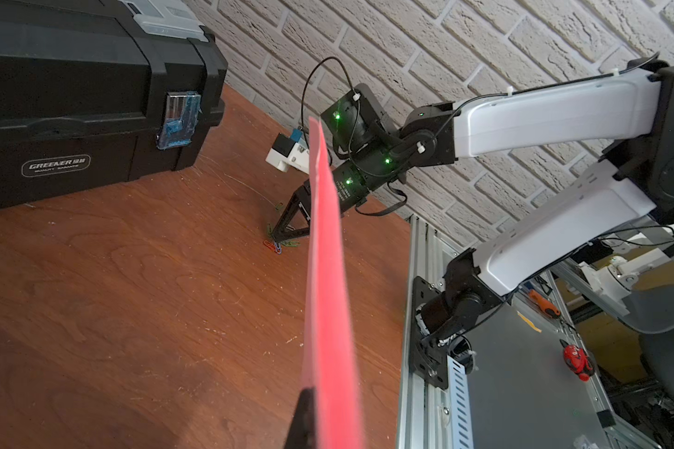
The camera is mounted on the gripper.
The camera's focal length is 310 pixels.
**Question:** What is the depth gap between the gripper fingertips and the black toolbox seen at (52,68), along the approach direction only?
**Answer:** 224 millimeters

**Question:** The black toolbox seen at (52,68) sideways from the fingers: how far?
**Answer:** 223 millimeters left

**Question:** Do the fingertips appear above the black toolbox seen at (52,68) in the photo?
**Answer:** no

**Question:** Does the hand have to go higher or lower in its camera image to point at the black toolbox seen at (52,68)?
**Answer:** up

